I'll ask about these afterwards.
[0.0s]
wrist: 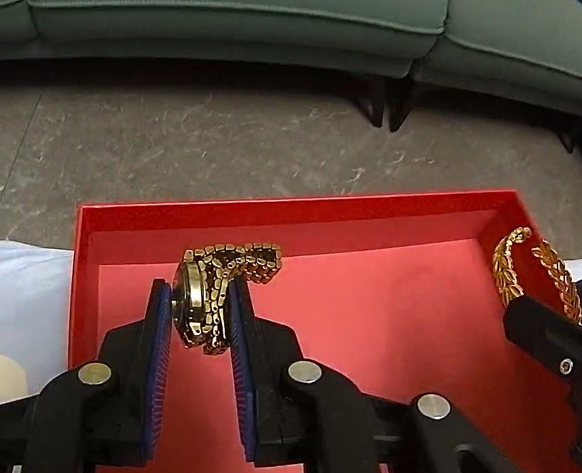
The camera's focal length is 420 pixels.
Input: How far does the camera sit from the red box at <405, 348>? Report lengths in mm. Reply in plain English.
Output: It's roughly 214 mm from the lens.
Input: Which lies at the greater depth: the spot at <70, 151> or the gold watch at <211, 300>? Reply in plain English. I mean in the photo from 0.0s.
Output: The spot at <70, 151> is more distant.
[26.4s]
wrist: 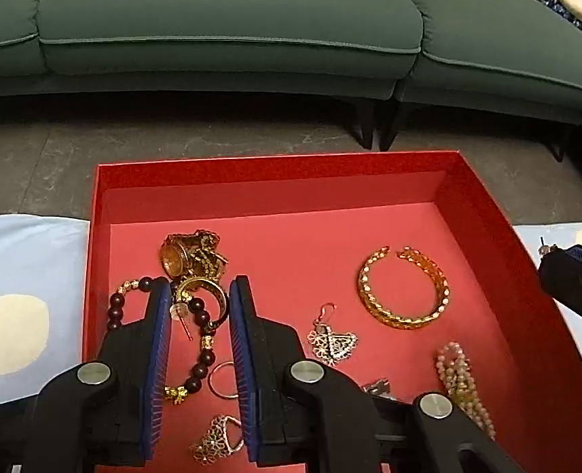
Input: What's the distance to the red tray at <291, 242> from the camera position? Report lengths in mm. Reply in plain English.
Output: Looks like 261 mm.
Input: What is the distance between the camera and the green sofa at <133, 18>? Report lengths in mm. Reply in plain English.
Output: About 574 mm from the camera.
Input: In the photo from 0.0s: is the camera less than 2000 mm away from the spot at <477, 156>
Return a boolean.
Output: True
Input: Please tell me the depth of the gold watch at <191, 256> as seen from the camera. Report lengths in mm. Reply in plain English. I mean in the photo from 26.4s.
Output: Approximately 225 mm.
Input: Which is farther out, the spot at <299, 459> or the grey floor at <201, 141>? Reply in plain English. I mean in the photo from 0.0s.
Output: The grey floor at <201, 141> is the more distant one.
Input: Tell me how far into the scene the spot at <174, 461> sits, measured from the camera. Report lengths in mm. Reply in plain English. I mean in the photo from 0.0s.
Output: That's 157 mm.
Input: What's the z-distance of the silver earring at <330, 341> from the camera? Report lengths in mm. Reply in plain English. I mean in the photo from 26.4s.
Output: Its depth is about 222 mm.
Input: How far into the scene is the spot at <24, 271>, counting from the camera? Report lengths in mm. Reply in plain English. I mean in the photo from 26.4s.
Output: Depth: 207 mm.
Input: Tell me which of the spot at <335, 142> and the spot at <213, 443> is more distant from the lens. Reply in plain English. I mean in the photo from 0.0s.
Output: My answer is the spot at <335, 142>.
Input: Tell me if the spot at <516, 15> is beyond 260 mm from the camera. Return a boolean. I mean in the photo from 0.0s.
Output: True
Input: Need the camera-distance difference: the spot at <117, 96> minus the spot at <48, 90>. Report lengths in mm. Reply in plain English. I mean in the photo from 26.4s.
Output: Depth difference is 297 mm.
